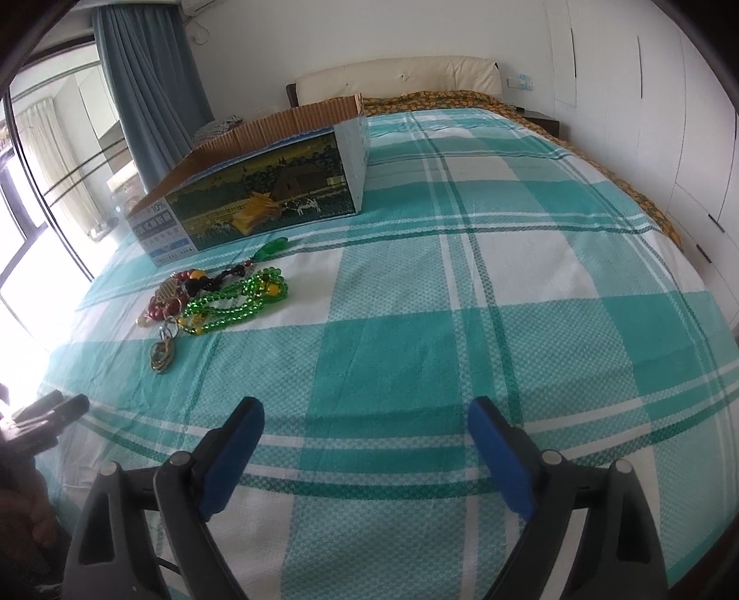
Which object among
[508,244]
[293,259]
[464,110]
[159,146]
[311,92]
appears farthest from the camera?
[311,92]

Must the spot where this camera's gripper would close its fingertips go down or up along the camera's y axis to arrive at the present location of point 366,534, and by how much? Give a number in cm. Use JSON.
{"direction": "down", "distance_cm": 5.0}

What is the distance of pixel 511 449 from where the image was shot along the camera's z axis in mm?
70

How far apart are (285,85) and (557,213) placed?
260.2cm

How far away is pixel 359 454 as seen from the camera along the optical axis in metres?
0.115

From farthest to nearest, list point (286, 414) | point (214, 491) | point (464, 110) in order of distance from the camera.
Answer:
point (464, 110), point (286, 414), point (214, 491)

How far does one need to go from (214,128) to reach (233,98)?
0.397m

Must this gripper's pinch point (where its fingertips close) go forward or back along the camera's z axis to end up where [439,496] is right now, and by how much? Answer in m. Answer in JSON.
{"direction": "back", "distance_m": 0.034}

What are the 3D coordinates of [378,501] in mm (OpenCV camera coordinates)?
(6, 75, 99)

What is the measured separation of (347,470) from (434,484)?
1.49 inches

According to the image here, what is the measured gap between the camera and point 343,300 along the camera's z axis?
178 millimetres

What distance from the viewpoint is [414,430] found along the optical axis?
4.59 inches

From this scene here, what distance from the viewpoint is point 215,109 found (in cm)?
184.2

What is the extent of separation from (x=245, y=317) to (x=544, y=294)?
0.646ft

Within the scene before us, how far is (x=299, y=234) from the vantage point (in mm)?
245

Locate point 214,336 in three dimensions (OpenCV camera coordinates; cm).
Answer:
(-10.7, 1.2, 18.3)

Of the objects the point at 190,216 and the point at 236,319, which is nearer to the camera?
the point at 236,319

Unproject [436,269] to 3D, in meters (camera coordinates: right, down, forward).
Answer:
(0.047, -0.033, 0.179)

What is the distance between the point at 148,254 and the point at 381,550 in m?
0.381

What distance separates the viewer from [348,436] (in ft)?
0.397

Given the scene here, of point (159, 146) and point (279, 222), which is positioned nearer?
point (279, 222)

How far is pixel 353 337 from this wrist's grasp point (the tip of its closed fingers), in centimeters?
3.9

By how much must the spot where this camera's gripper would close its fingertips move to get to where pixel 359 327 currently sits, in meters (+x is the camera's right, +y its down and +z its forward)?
(-0.004, -0.032, 0.031)

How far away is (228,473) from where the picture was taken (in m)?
0.069

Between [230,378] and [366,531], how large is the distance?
11.5 cm

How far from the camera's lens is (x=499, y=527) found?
0.080 m
